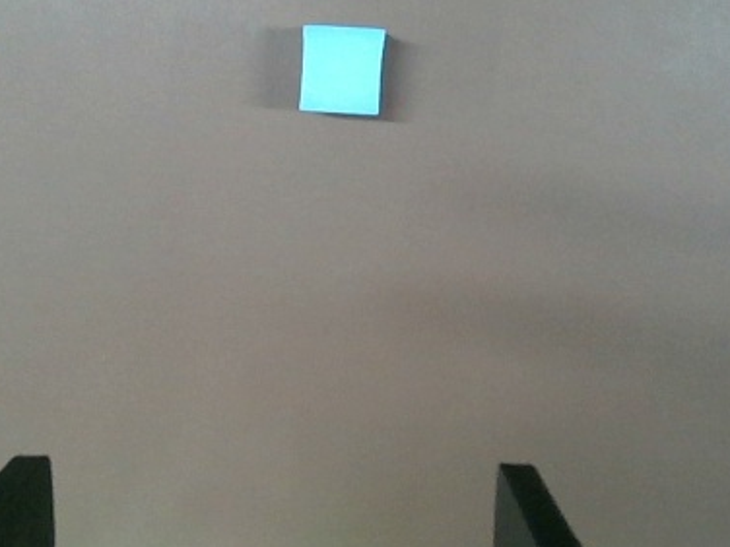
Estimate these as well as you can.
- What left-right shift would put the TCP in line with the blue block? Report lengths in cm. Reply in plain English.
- About 2.6 centimeters to the right, I think.
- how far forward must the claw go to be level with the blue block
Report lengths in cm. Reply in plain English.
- The blue block: 39.5 centimeters.
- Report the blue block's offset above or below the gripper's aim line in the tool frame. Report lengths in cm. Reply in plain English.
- Just 14.7 centimeters up.
